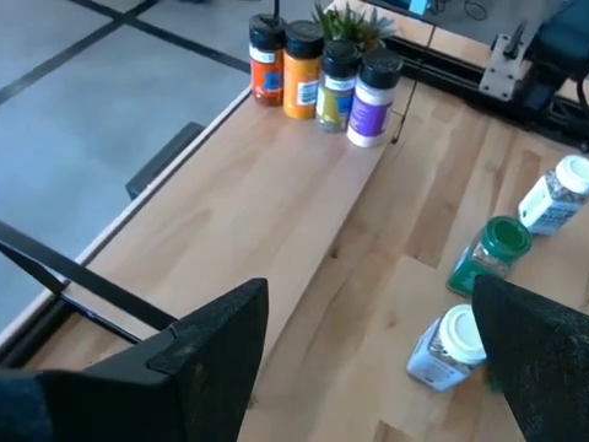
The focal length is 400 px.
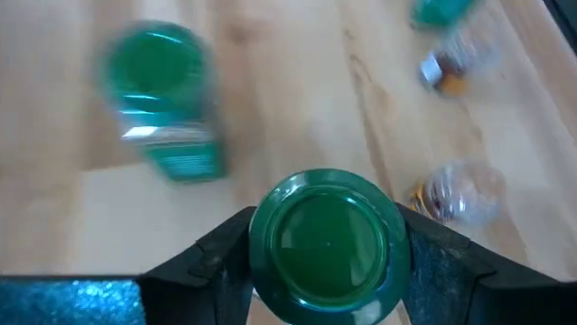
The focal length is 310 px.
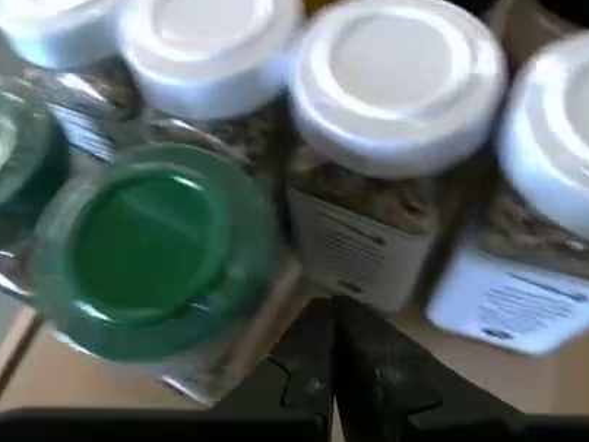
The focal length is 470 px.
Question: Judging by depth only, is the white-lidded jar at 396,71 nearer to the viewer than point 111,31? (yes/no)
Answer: yes

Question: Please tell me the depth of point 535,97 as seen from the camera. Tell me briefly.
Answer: Point 535,97 appears at a camera distance of 9.3 cm.

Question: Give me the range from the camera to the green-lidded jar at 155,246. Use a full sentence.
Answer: The z-distance from the camera to the green-lidded jar at 155,246 is 8.8 cm.

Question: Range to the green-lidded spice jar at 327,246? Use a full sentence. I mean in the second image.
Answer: The distance from the camera to the green-lidded spice jar at 327,246 is 8.4 cm.

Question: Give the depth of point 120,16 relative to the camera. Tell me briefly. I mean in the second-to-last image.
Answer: In camera coordinates, point 120,16 has a depth of 26.3 cm.

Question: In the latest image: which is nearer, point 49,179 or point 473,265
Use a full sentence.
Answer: Comparing point 49,179 and point 473,265, the smaller distance from the camera belongs to point 49,179.

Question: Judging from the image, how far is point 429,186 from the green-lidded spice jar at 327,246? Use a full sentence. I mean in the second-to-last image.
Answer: The green-lidded spice jar at 327,246 lies at a distance from point 429,186 of about 14.3 cm.

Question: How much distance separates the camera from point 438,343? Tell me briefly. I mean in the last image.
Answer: Point 438,343 appears at a camera distance of 17.8 cm.

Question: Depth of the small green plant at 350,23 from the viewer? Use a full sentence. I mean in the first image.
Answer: The distance from the camera to the small green plant at 350,23 is 55.7 cm.

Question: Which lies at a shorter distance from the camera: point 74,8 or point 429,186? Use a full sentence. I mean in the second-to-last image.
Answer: Between point 74,8 and point 429,186, the one that comes first in depth is point 429,186.

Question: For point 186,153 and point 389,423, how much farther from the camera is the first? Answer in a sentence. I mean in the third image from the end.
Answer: The distance from the camera to point 186,153 minus the distance to point 389,423 comes out to 15.7 cm.

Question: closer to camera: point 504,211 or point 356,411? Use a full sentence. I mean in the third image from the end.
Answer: From the camera's viewpoint, the closer of point 504,211 and point 356,411 is point 356,411.

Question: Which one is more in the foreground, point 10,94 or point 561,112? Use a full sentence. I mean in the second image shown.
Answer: Point 10,94 and point 561,112 differ in depth, and the closer of them is point 10,94.

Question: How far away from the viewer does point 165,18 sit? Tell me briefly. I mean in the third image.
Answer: The range from the camera to point 165,18 is 11.3 cm.

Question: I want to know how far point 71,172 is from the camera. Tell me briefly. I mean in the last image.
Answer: The depth at point 71,172 is 10.8 cm.

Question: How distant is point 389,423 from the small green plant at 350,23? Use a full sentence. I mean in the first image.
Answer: The vector from the small green plant at 350,23 to point 389,423 has a length of 50.8 cm.

